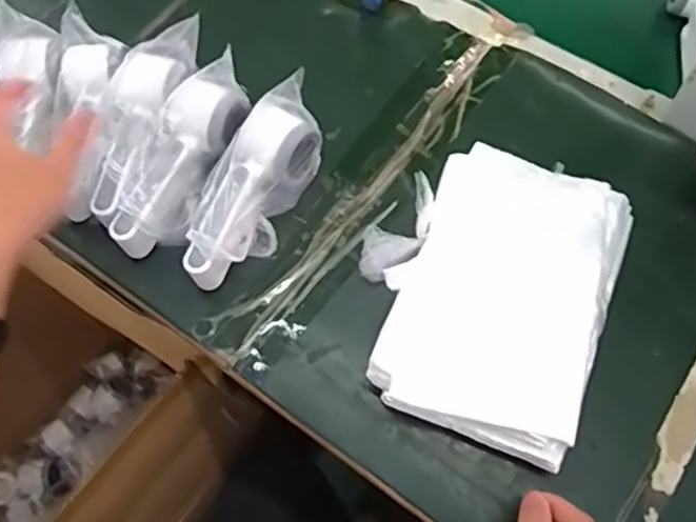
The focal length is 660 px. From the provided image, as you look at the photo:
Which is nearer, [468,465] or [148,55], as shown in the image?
[468,465]

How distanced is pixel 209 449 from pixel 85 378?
1.845 ft

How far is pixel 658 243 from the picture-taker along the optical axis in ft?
1.82

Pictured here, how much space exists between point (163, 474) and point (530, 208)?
1.527 feet

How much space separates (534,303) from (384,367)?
12.5cm

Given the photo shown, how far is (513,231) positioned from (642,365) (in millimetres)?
148

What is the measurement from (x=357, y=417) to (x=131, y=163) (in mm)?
281

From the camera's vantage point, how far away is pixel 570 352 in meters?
0.48

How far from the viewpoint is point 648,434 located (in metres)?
0.49

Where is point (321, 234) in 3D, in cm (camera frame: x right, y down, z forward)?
(-2.3, -2.3, 57.2)

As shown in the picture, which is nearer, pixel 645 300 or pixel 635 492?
pixel 635 492

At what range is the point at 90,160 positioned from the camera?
1.830ft

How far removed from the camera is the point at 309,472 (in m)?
0.83

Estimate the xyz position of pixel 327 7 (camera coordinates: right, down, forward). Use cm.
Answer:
(-2.1, -26.3, 68.7)

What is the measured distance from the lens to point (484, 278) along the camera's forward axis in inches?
19.93

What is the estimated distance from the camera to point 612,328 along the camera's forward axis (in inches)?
20.83

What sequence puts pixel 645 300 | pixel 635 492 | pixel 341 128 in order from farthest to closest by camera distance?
pixel 341 128, pixel 645 300, pixel 635 492

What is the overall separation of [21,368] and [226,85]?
80.8 centimetres

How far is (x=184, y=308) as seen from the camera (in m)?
0.55

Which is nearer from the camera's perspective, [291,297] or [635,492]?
[635,492]

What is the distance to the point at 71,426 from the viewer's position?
1.20 meters

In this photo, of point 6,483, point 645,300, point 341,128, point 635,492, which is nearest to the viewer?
point 635,492

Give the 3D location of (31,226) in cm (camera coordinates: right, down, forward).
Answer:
(-22.0, -2.4, 46.9)
